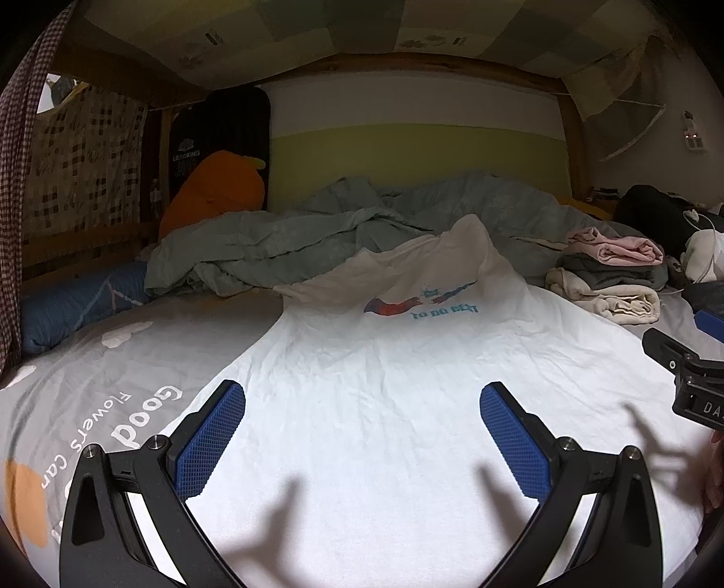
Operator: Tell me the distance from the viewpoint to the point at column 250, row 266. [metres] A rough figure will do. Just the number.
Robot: 0.64
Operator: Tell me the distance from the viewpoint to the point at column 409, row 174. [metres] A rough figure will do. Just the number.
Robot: 1.01
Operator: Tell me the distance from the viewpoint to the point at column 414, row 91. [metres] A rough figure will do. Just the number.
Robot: 0.91
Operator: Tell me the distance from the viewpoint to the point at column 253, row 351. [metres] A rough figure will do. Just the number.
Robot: 0.28
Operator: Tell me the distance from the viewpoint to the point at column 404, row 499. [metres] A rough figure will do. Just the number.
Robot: 0.12
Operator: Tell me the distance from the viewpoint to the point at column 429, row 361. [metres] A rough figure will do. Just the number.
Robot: 0.26
